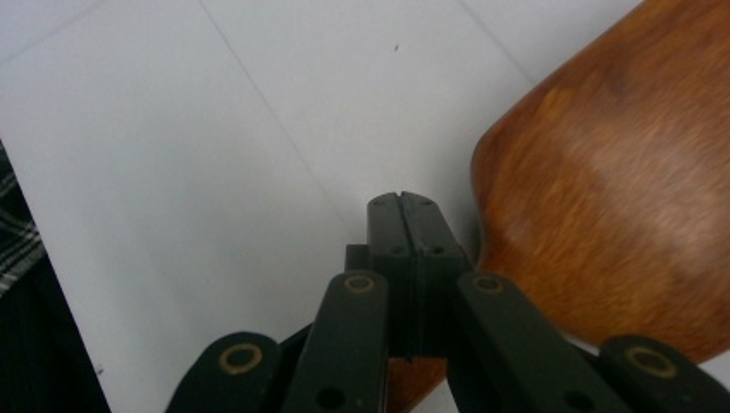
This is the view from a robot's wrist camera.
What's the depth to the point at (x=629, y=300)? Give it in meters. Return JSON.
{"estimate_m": 0.093}

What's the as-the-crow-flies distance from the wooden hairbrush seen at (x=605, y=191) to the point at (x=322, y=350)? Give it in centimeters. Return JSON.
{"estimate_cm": 8.2}

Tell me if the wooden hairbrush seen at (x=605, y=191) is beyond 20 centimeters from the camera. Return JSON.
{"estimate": false}

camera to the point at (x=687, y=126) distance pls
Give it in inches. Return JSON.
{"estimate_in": 3.6}

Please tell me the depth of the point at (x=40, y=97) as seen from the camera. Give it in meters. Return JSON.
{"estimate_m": 0.168}

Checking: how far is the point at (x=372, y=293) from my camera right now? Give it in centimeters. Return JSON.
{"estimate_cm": 6.9}

